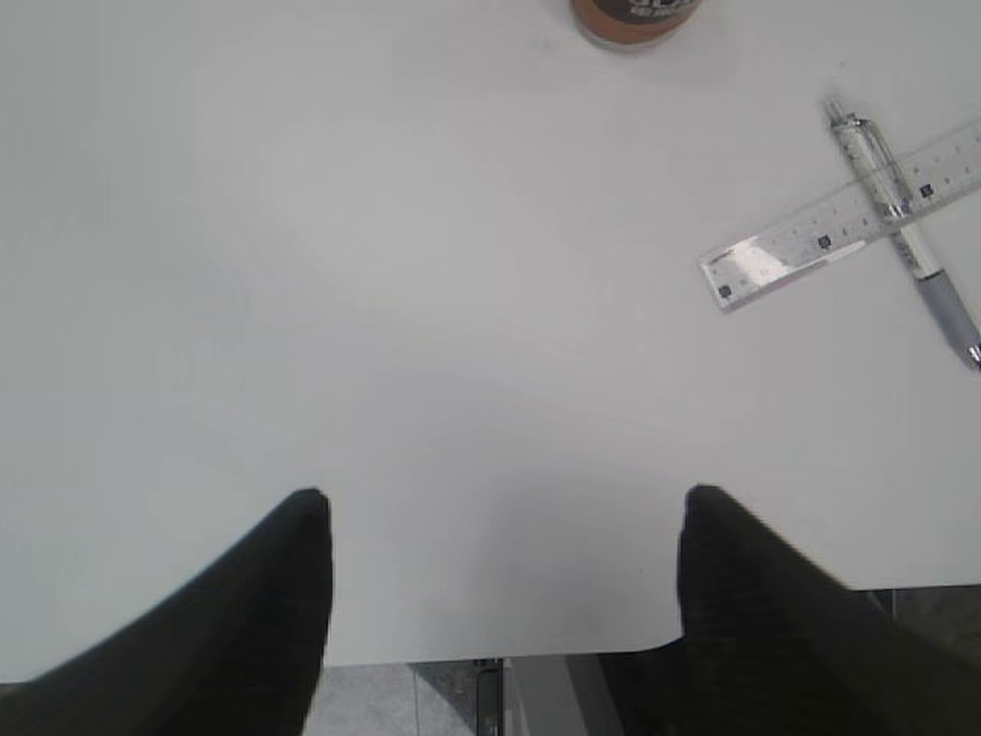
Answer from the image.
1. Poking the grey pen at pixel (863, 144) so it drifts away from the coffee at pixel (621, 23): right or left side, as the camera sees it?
Left
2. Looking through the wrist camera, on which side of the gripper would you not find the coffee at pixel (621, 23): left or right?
Left
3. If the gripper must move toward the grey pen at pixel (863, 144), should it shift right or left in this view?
Right
